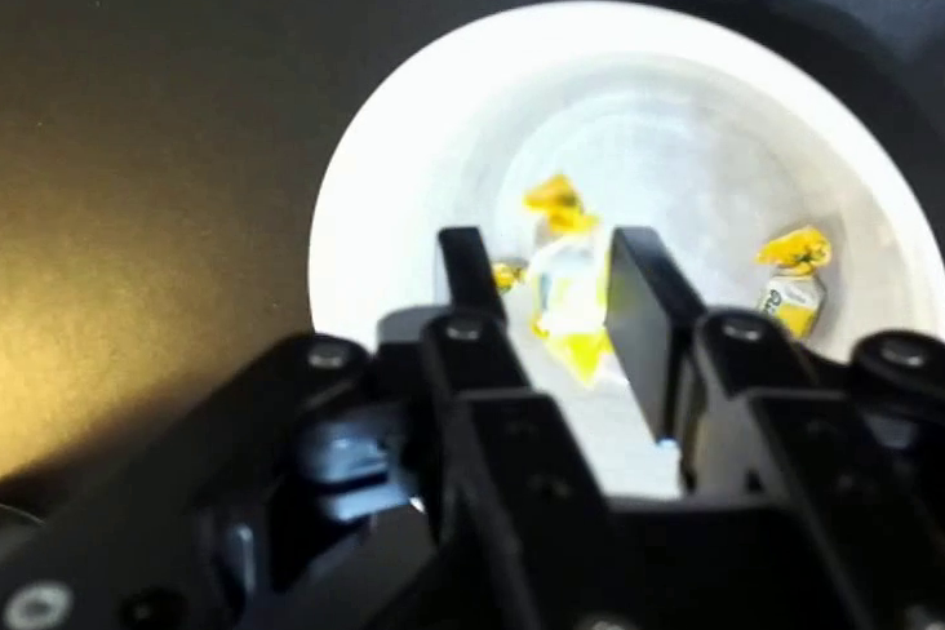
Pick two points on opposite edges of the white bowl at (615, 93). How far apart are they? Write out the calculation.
Physical span ~ 13.7 cm
Edge pixels: (326, 169), (906, 185)
Span in the image = sqrt((906 - 326)**2 + (185 - 169)**2) = 580 px
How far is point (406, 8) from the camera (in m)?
0.322
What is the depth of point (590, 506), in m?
0.086
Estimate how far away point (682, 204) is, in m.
0.280
